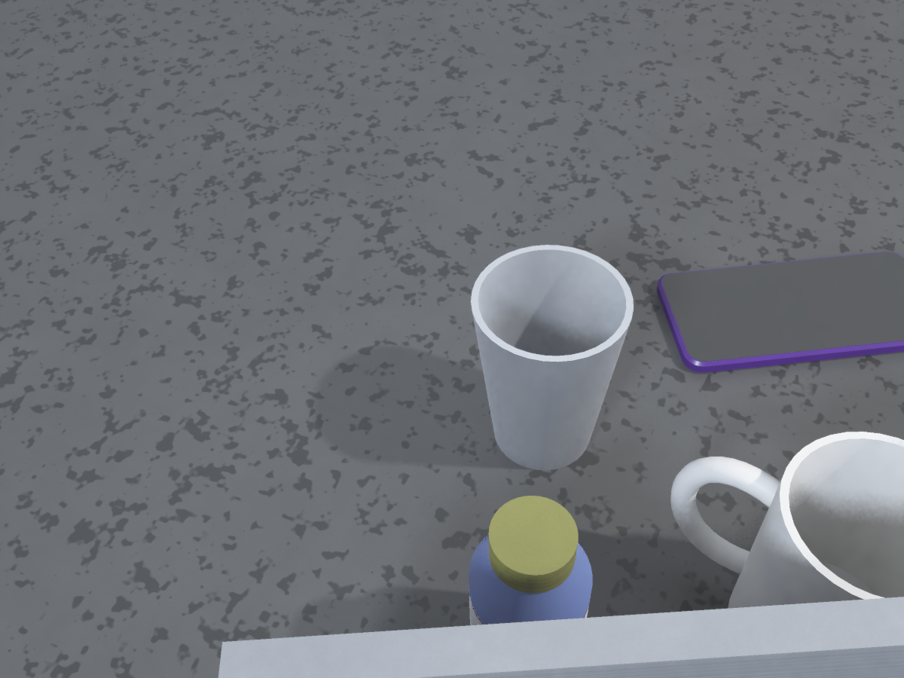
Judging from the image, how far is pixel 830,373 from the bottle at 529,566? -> 9.7 inches
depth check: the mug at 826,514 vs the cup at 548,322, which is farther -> the cup
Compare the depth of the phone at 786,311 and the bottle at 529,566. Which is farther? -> the phone
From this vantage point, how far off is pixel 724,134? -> 23.8 inches
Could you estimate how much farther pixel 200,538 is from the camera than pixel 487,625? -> 6.2 inches
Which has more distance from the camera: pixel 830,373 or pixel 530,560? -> pixel 830,373
